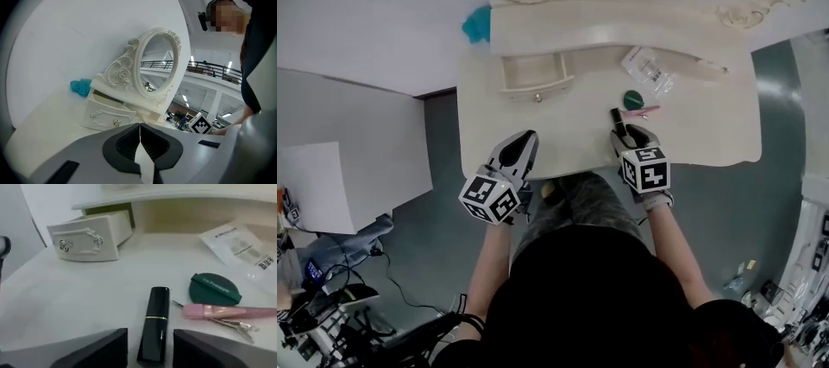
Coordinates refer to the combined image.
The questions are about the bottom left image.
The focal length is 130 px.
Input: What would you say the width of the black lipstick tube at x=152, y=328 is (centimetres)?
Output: Just about 2.0 centimetres.
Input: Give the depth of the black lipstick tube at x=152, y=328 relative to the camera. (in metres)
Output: Looks like 0.106 metres.
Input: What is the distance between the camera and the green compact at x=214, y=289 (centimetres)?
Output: The depth is 13.7 centimetres.
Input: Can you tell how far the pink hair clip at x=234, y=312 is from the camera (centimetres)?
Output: 11.4 centimetres or so.
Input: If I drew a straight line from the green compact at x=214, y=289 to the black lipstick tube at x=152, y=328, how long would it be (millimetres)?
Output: I'd say 79 millimetres.
